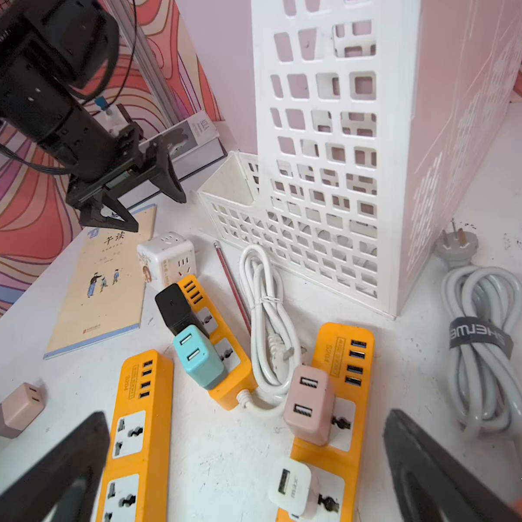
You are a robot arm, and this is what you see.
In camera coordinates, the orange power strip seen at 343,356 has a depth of 259 millimeters.
